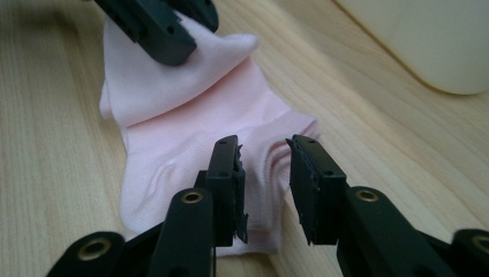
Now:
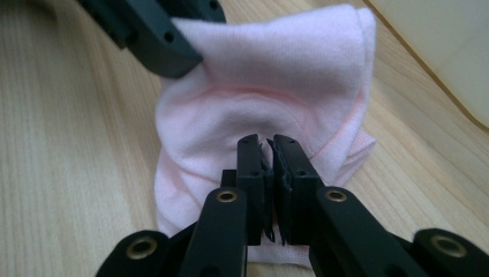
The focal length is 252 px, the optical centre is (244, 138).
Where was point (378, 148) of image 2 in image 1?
[331, 117]
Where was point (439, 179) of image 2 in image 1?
[389, 138]
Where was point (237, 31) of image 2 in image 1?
moved
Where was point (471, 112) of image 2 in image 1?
[420, 76]
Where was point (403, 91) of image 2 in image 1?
[355, 65]
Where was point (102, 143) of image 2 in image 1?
[81, 134]
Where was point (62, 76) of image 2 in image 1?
[49, 84]
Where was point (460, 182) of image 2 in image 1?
[409, 140]
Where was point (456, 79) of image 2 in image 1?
[402, 47]
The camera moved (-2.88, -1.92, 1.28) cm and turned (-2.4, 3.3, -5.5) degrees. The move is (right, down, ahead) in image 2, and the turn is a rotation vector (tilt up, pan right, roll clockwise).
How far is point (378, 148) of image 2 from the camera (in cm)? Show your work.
Same point in image 1: (331, 117)
Lens distortion: small
With the camera's turn undone = (331, 117) rotated by (2.4, -3.3, 5.5) degrees = (317, 114)
Disparity in x = 317 - 378 = -61 px
Pixels from centre = 317 - 244 = 73 px
Depth = (focal length * move right - pixels from centre * move ahead) / disparity = (252 * (-2.88) - 73 * 1.28) / (-61) = (-725.76 - 93.44) / (-61) = -819.2 / (-61) = 13.4 cm
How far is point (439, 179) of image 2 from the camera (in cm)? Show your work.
Same point in image 1: (389, 138)
Lens distortion: small
With the camera's turn undone = (389, 138) rotated by (2.4, -3.3, 5.5) degrees = (370, 140)
Disparity in x = 370 - 439 = -69 px
Pixels from centre = 370 - 244 = 126 px
Depth = (focal length * move right - pixels from centre * move ahead) / disparity = (252 * (-2.88) - 126 * 1.28) / (-69) = (-725.76 - 161.28) / (-69) = -887.04 / (-69) = 12.9 cm
